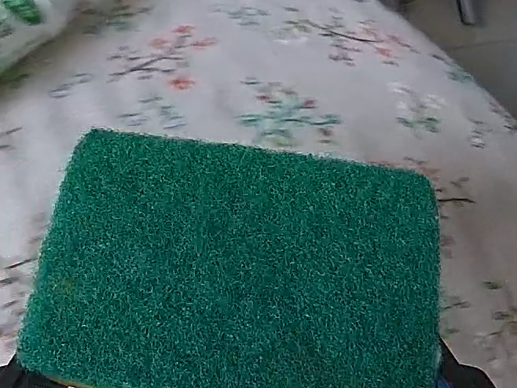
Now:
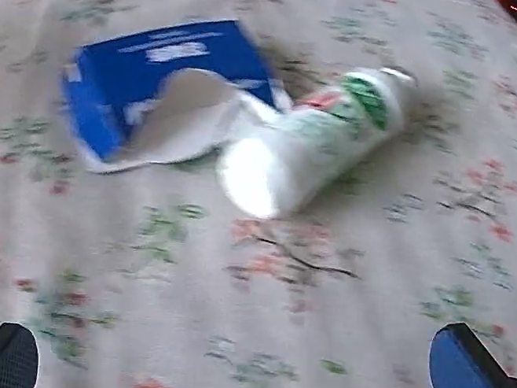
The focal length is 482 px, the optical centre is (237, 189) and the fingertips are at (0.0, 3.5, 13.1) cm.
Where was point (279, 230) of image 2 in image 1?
out of view
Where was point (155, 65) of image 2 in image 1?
out of view
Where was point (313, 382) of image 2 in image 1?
out of view
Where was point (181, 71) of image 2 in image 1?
out of view
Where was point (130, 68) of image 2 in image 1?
out of view
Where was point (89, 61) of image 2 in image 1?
out of view
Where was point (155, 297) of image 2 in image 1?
out of view
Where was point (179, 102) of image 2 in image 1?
out of view
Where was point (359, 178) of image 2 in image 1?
[30, 72]
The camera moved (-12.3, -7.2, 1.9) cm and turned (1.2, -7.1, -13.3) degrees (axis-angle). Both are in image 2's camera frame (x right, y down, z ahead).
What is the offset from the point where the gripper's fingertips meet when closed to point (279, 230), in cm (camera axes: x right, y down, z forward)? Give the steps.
In image 1: out of view, so can't triangulate
Estimated depth: about 20.9 cm
Right of the camera = (x - centre x) * depth / focal length = (279 - 237) * 20.9 / 482 = 1.8 cm
Down from the camera = (y - centre y) * depth / focal length = (230 - 189) * 20.9 / 482 = 1.8 cm
From the fingertips = (right, down, depth) - fingertips = (1.8, 1.8, 20.9) - (0.0, 3.5, 13.1) = (1.8, -1.7, 7.8) cm
Between the fingers? no
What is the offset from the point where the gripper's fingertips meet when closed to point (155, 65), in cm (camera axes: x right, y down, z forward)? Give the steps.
In image 1: out of view, so can't triangulate
Estimated depth: about 23.3 cm
Right of the camera: about -4.1 cm
Down from the camera: about -6.1 cm
From the fingertips = (right, down, depth) - fingertips = (-4.1, -6.1, 23.3) - (0.0, 3.5, 13.1) = (-4.1, -9.6, 10.2) cm
Between the fingers? no
